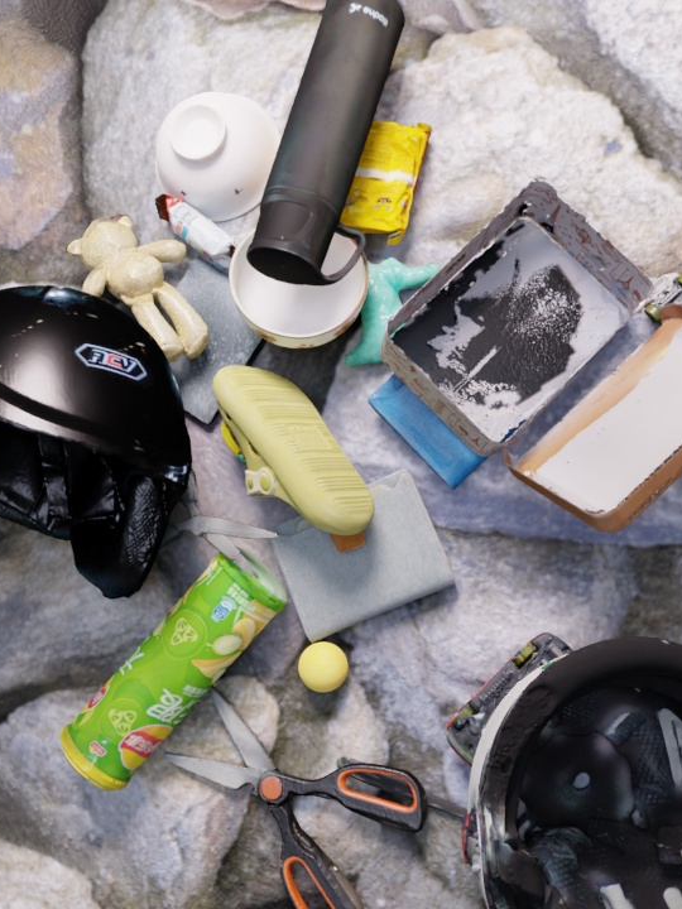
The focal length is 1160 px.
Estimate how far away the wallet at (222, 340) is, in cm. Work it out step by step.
Edge pixels: (203, 261), (204, 425)
Actual span ≈ 14.3 cm
Span in pixels = √((204 − 203)² + (425 − 261)²) = 164 px
Distance from the camera = focal length × actual span ÷ span in pixels = 1160 × 14.3 ÷ 164 = 101.1 cm
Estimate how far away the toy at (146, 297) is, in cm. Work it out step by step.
Edge pixels: (70, 242), (204, 349)
Actual span ≈ 14.8 cm
Span in pixels = √((204 − 70)² + (349 − 242)²) = 171 px
Distance from the camera = focal length × actual span ÷ span in pixels = 1160 × 14.8 ÷ 171 = 100.4 cm
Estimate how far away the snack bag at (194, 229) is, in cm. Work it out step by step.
Edge pixels: (157, 197), (230, 259)
Actual span ≈ 8.3 cm
Span in pixels = √((230 − 157)² + (259 − 197)²) = 96 px
Distance from the camera = focal length × actual span ÷ span in pixels = 1160 × 8.3 ÷ 96 = 100.3 cm
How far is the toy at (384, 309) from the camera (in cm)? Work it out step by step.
Edge pixels: (409, 266), (345, 364)
Actual span ≈ 9.8 cm
Span in pixels = √((409 − 345)² + (364 − 266)²) = 117 px
Distance from the camera = focal length × actual span ÷ span in pixels = 1160 × 9.8 ÷ 117 = 97.2 cm
